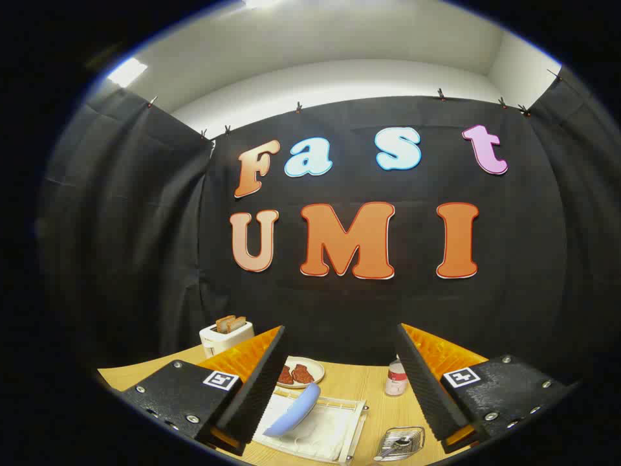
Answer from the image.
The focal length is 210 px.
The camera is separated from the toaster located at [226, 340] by 52.8 centimeters.
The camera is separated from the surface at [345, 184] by 72.8 centimeters.
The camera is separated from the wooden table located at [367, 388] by 42.9 centimeters.
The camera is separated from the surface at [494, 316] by 44.8 centimeters.
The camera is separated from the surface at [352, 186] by 71.4 centimeters.
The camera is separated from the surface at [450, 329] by 51.3 centimeters.
